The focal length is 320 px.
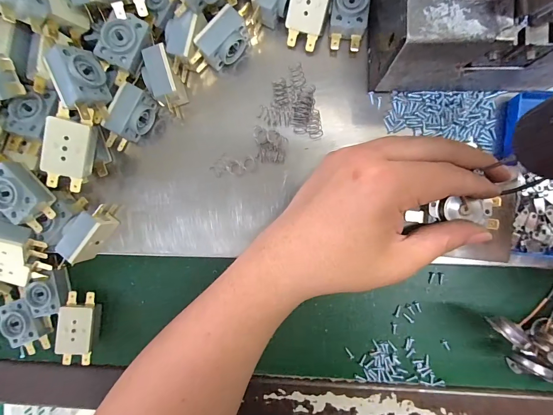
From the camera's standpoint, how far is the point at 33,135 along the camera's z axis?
22.0 centimetres

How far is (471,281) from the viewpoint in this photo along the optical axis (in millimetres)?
259

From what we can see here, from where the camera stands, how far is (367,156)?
0.18m

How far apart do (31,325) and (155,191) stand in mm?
158

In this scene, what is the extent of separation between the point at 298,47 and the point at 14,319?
318 millimetres

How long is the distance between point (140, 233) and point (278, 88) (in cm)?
15.5

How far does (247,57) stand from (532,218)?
0.24m

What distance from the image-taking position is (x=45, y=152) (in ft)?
0.69

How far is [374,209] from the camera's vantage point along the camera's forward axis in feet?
0.55

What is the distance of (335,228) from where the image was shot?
179mm

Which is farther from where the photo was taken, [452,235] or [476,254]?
[476,254]

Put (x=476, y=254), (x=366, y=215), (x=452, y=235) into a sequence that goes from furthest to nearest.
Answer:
(x=476, y=254)
(x=452, y=235)
(x=366, y=215)

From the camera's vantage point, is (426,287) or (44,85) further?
(426,287)

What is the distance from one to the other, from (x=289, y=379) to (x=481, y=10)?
0.922ft

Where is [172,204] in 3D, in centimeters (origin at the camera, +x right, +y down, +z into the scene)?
(-8.1, -0.2, 25.2)

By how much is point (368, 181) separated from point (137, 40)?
0.612 feet

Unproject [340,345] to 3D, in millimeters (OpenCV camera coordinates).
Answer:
(53, 114, 268)

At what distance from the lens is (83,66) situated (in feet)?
0.70

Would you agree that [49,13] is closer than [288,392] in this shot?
Yes

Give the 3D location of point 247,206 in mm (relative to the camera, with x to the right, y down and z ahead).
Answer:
(-22, -1, 248)

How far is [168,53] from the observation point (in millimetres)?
232

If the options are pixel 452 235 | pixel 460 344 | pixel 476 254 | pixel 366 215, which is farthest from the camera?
pixel 460 344

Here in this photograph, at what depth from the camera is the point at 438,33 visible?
165 millimetres
